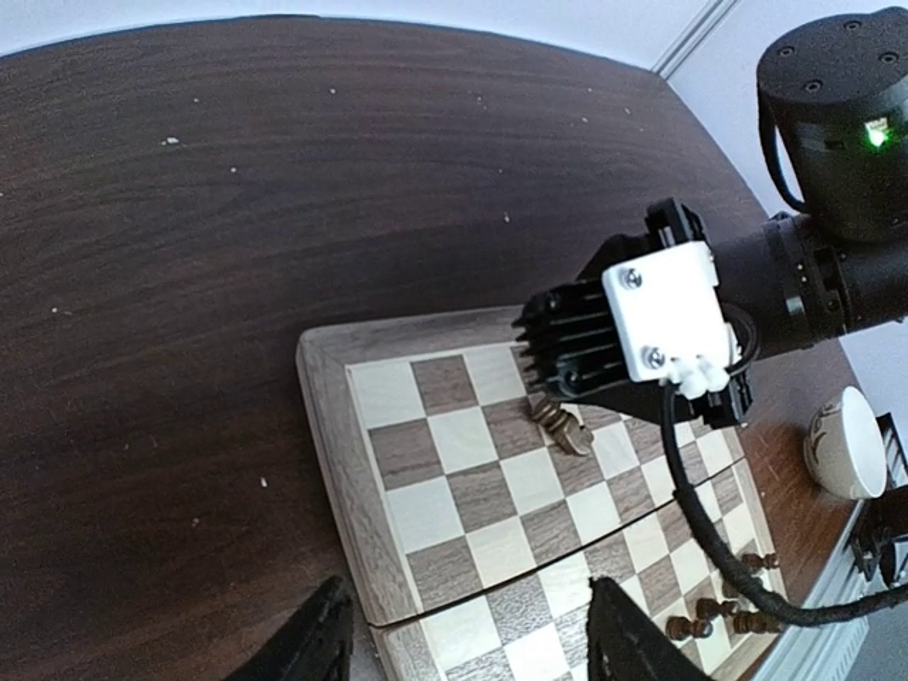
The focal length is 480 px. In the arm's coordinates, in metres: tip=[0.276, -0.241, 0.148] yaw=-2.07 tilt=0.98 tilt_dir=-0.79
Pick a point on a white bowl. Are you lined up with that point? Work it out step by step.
White bowl: at (843, 446)
Where the gripper would land if lowered vertically: (367, 595)
Error right in the image ≈ 0.405 m
Error up in the image ≈ 0.093 m
Image right, in the arm's axes = (cos(yaw), sin(yaw)) = (cos(-2.07), sin(-2.07)) = (-0.479, -0.878)
Image up, in the arm's axes = (-sin(yaw), cos(yaw)) = (0.878, -0.479)
Move = error right × image right + error up × image up = 0.405 × (-0.479, -0.878) + 0.093 × (0.878, -0.479) = (-0.112, -0.400) m
Goal = tip + move = (0.276, -0.241) + (-0.112, -0.400) = (0.164, -0.641) m
Distance to move = √((-0.112)² + (-0.400)²) = 0.415 m
Lined up (within 0.02 m)? 0.415 ≥ 0.02, so no
